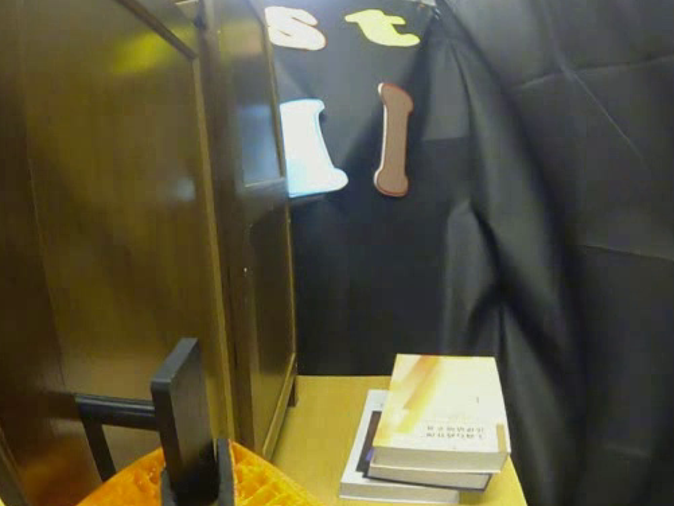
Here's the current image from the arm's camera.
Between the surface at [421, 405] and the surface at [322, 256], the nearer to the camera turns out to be the surface at [421, 405].
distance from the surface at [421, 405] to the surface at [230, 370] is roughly 31.8 cm
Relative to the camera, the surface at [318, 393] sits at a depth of 75.3 cm.
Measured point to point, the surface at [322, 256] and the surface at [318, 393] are 30.3 cm apart.
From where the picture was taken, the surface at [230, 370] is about 31.2 cm away.
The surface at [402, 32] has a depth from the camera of 117.6 cm.
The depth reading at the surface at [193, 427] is 10.2 cm.
